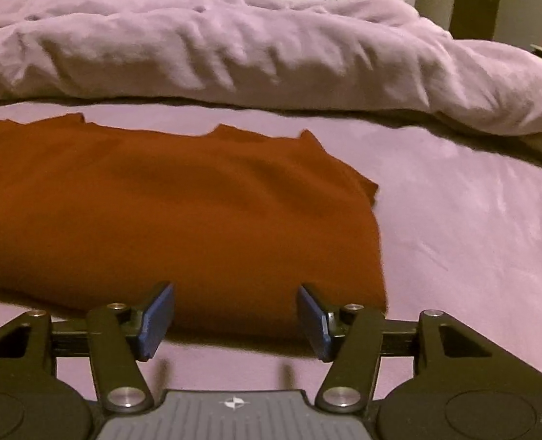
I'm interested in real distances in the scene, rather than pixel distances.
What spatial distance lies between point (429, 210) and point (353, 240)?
13.3 centimetres

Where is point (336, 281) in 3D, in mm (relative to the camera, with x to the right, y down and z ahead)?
(36, 33, 195)

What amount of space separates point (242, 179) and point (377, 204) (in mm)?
123

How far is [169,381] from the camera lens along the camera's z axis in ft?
0.525

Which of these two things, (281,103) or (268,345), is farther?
(281,103)

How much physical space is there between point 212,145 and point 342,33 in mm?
258

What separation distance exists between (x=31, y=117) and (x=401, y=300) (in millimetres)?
498

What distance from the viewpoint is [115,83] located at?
0.458m

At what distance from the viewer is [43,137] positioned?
0.341 m

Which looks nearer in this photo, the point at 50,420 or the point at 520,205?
the point at 50,420

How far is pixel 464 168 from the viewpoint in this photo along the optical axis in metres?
0.403

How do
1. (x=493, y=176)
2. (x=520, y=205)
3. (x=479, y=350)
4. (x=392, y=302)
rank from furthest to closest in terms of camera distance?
(x=493, y=176) > (x=520, y=205) > (x=392, y=302) > (x=479, y=350)

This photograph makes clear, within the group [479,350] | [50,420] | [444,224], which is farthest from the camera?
[444,224]

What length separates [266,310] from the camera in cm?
17.9

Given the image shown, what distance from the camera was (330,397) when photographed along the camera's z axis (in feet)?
0.196

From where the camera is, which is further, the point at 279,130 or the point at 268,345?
the point at 279,130

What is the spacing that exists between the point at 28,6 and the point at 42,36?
0.361 m

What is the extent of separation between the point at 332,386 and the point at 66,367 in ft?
0.459

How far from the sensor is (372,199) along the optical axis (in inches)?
12.23

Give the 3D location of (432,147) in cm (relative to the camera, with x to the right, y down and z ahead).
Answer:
(21.1, -9.0, 43.2)

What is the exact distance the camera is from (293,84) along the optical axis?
467 millimetres

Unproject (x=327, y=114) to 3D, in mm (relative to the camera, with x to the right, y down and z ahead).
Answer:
(82, -147, 495)

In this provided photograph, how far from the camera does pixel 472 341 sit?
7.5 centimetres
